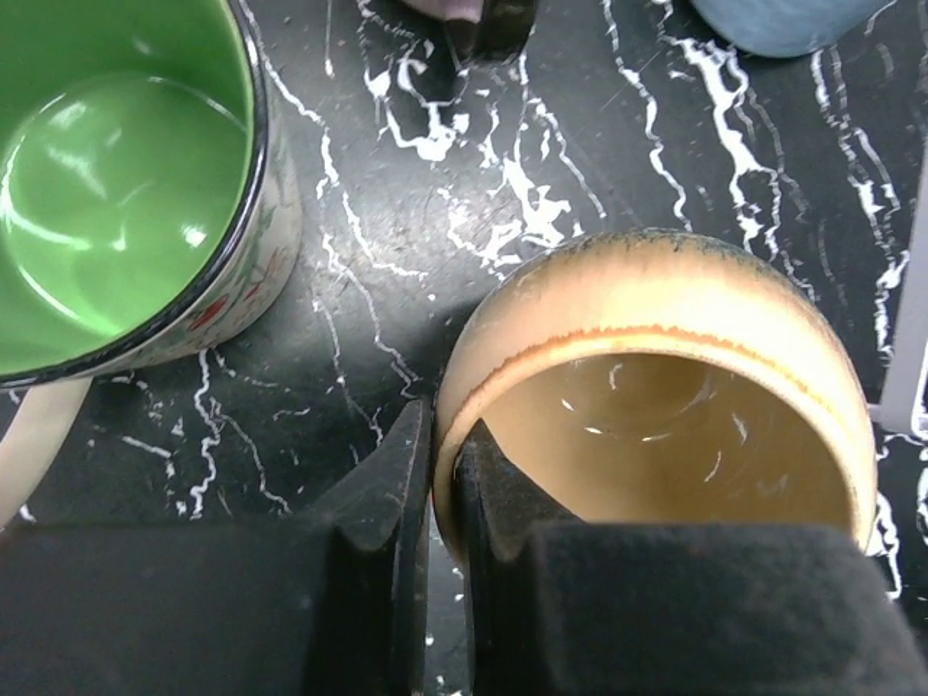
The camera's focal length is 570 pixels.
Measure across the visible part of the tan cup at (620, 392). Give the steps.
True span ≈ 8.4 cm
Edges: (438, 398), (858, 386)
Span in pixels = sqrt((858 - 438)^2 + (398 - 386)^2) = 420 px
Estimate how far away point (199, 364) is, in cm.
20.8
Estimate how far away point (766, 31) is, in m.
0.230
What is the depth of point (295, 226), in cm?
17.6
